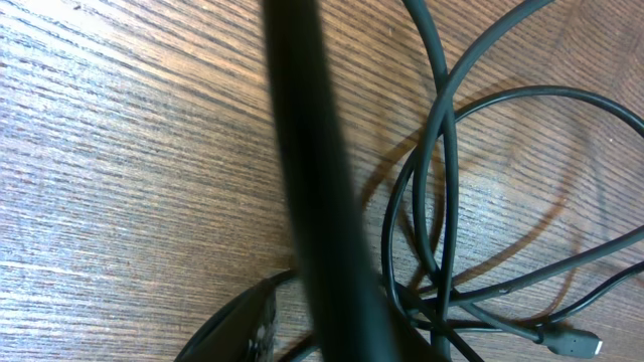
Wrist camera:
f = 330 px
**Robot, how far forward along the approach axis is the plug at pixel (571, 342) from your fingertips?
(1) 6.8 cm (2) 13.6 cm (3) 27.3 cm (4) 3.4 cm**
4

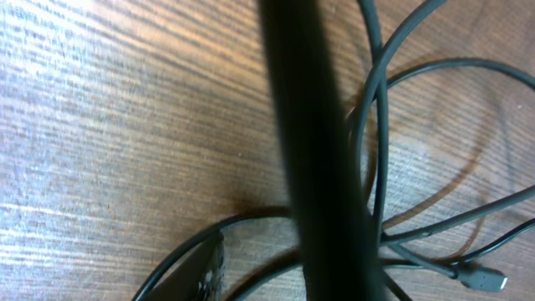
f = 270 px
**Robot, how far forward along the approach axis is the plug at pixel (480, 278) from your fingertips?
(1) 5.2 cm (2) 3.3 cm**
2

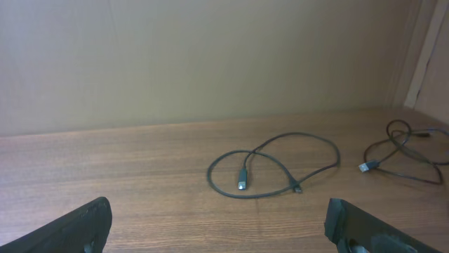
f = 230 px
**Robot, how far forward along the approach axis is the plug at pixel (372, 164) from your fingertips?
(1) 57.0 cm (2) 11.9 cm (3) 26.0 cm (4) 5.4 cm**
3

